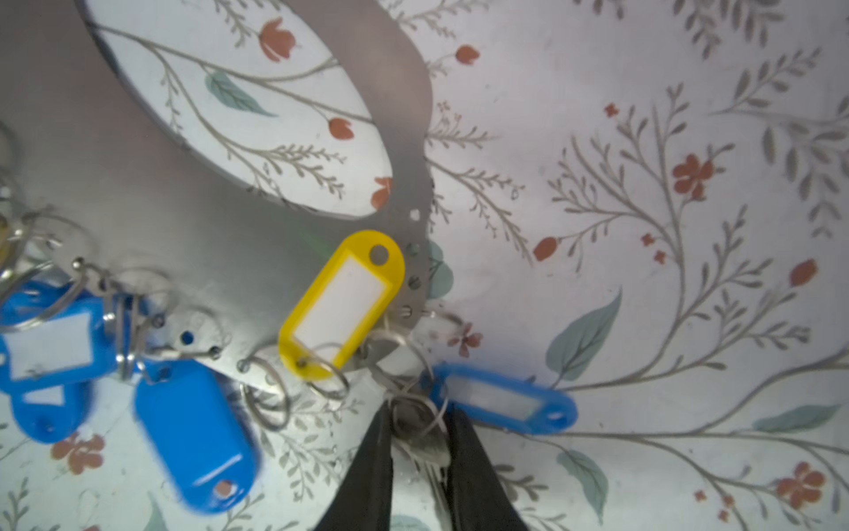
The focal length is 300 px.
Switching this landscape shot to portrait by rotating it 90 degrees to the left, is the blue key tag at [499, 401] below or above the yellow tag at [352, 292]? Above.
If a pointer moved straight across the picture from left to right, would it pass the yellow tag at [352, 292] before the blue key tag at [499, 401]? Yes.
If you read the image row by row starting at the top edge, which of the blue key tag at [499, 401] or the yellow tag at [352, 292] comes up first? The yellow tag.
